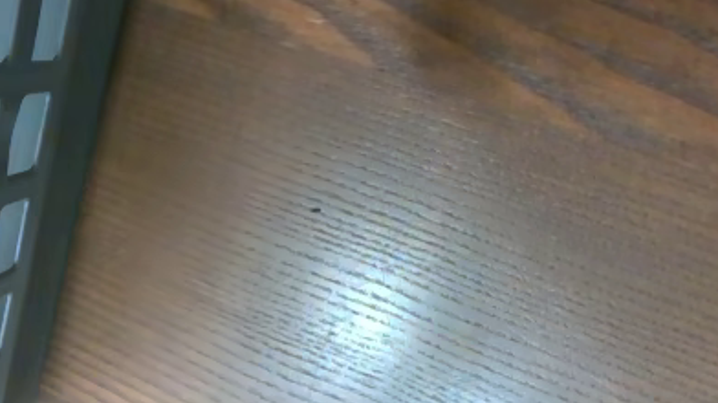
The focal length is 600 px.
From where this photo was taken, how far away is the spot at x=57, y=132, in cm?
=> About 19.9 cm.
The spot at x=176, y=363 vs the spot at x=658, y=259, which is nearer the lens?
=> The spot at x=658, y=259.
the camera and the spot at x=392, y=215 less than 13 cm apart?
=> No.
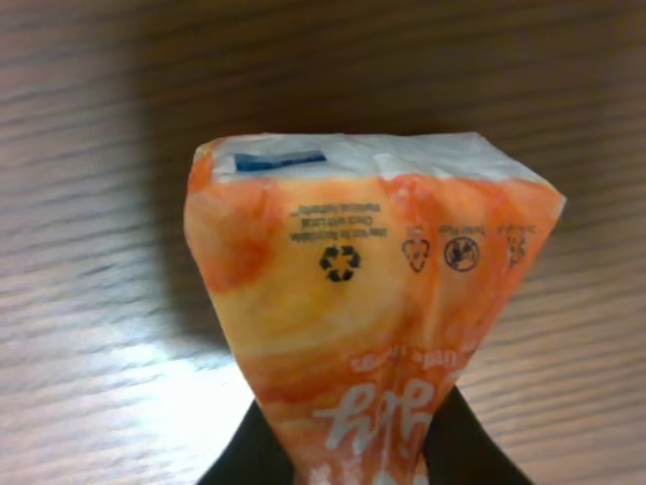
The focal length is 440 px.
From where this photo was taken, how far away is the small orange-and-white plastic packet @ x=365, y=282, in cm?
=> About 6.1 cm.
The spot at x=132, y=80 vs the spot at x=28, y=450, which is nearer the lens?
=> The spot at x=132, y=80.
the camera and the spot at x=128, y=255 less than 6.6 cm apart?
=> No.
